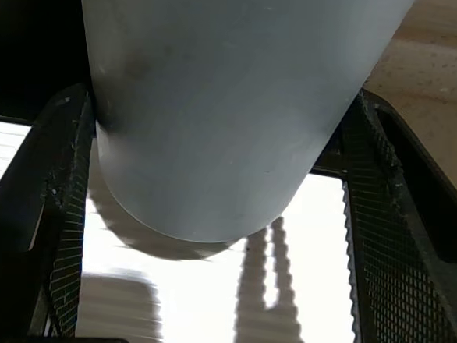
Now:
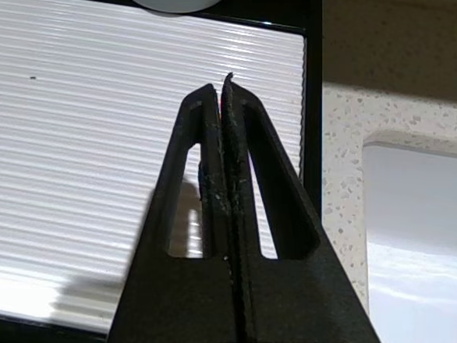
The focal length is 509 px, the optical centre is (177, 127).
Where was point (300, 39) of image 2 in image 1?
[339, 184]
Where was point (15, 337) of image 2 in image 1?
out of view
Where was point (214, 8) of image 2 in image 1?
hidden
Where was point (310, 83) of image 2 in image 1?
[358, 249]
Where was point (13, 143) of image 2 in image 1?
out of view
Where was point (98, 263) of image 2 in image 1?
out of view
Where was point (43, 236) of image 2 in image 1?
out of view
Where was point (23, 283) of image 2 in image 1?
out of view
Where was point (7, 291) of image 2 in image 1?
out of view
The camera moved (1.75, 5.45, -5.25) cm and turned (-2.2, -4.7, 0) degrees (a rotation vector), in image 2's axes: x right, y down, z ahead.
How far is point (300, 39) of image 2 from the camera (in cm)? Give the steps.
In image 1: (339, 184)
Lens distortion: small
With the camera's turn undone = (339, 184) rotated by (2.2, 4.7, 0) degrees = (386, 166)
Shift in y = 166 - 39 = 127 px
Pixels from centre = 166 - 127 = 39 px
Depth = (focal length * move down - pixels from centre * move ahead) / shift = (509 * 5.45 - 39 * (-5.25)) / 127 = (2774.05 - (-204.75)) / 127 = 2978.8 / 127 = 23.5 cm
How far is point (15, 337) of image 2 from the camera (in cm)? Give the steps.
In image 1: out of view, so can't triangulate
Estimated depth ≈ 15.9 cm
